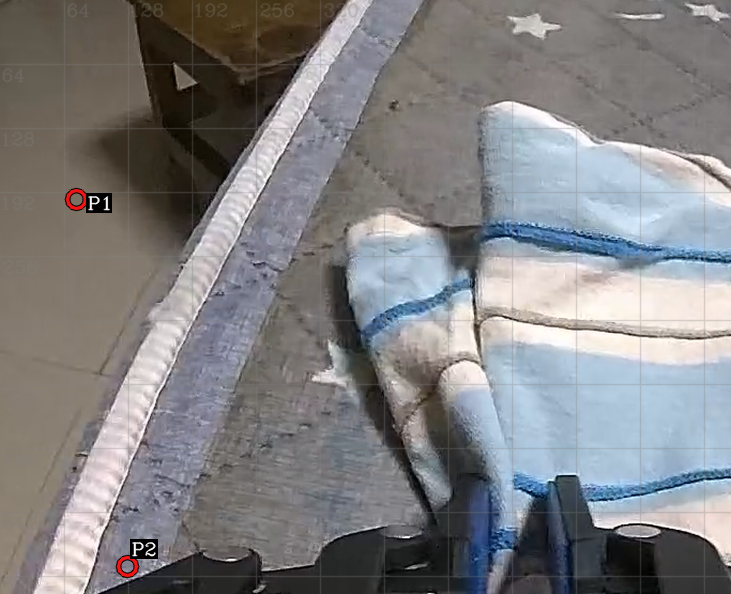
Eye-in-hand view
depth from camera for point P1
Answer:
137.2 centimeters
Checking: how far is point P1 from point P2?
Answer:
131.4 centimeters
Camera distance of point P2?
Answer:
16.7 centimeters
